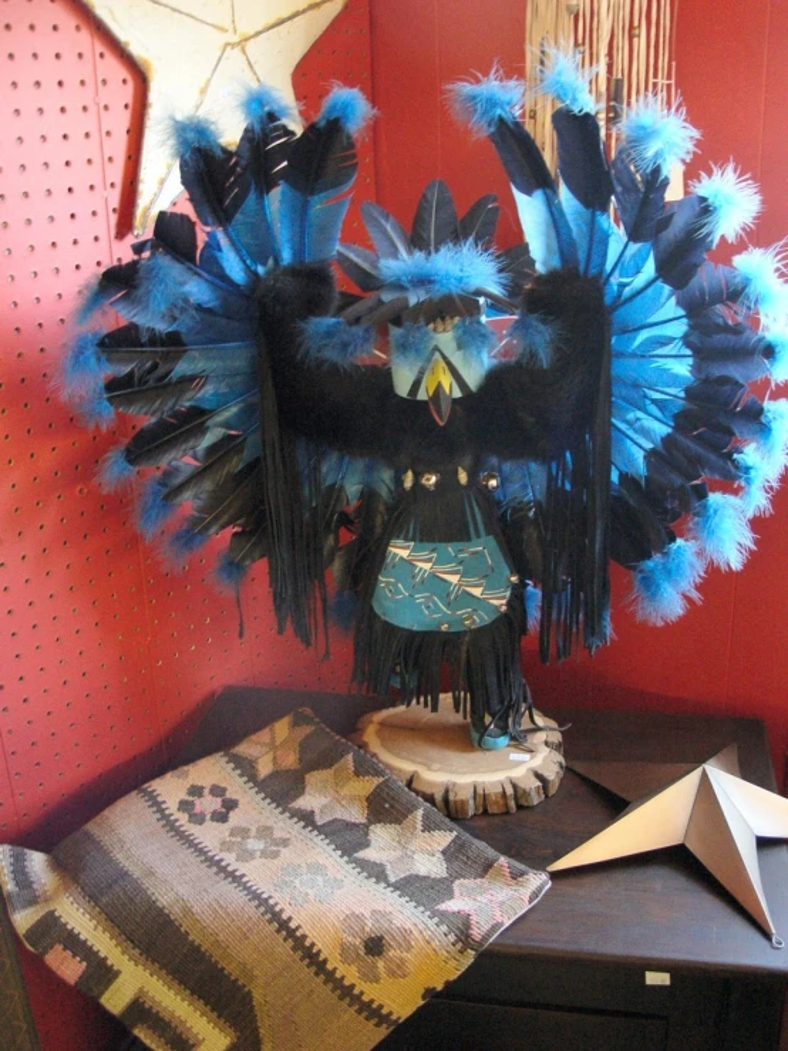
the tree slice pedestal vs the black feather at (214, 196) nearer camera: black feather
the spot at pixel (127, 580) vs the feathered wing at (225, 349) nearer camera: feathered wing at (225, 349)
the spot at pixel (785, 86) vs the spot at pixel (252, 125) nearer camera: spot at pixel (252, 125)
